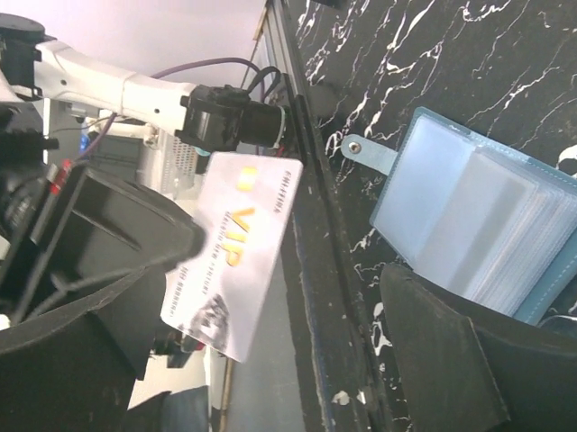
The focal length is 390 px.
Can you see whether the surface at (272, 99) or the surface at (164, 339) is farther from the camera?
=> The surface at (164, 339)
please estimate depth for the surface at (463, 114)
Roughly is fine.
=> 272 millimetres
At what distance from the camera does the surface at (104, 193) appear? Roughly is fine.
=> 208 millimetres
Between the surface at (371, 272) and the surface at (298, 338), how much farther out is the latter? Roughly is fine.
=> 114 millimetres
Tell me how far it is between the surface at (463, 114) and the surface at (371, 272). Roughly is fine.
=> 150 millimetres
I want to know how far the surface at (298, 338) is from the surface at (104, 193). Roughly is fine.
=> 320 millimetres
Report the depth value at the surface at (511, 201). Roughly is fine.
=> 205 millimetres
